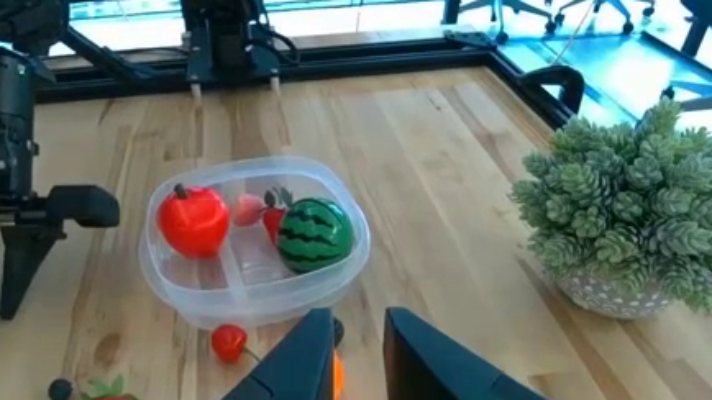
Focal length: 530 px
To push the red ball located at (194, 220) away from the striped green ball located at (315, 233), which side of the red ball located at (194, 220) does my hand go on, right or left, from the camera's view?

Right

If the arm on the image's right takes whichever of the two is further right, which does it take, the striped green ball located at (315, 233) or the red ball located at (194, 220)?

The striped green ball

